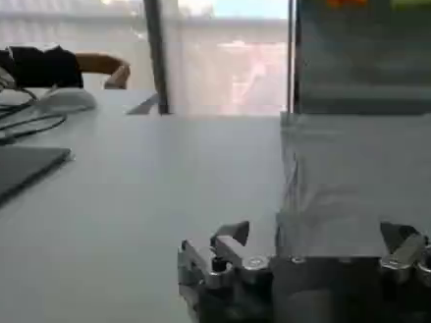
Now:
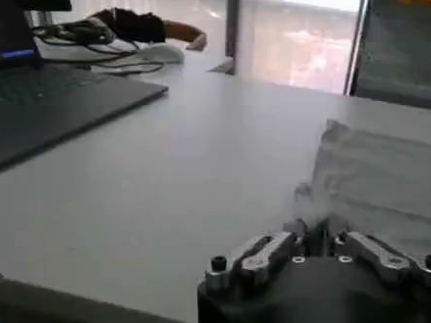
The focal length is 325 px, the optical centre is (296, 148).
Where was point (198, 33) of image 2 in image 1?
[118, 64]
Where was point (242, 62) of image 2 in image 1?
[174, 87]
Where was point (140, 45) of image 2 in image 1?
[39, 93]
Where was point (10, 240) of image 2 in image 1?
out of view
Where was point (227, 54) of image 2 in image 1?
[156, 82]
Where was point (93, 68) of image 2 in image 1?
out of view
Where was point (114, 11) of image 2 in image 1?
[10, 50]
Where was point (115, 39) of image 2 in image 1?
[4, 90]
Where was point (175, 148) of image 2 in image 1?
[76, 245]
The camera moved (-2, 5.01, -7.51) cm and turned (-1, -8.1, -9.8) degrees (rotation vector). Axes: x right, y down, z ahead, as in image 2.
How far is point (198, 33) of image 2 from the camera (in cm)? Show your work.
In image 1: (118, 64)
Lens distortion: small
With the camera's turn undone = (118, 64) rotated by (1, 8.1, 9.8) degrees = (189, 39)
Parallax in x = 189 − 198 = -9 px, too small to triangulate
Depth ≈ 168.7 cm
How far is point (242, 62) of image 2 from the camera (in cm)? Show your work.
In image 1: (174, 87)
Lens distortion: small
With the camera's turn undone = (174, 87) rotated by (1, 8.1, 9.8) degrees = (236, 68)
Parallax in x = 236 − 242 = -6 px, too small to triangulate
Depth ≈ 191.6 cm
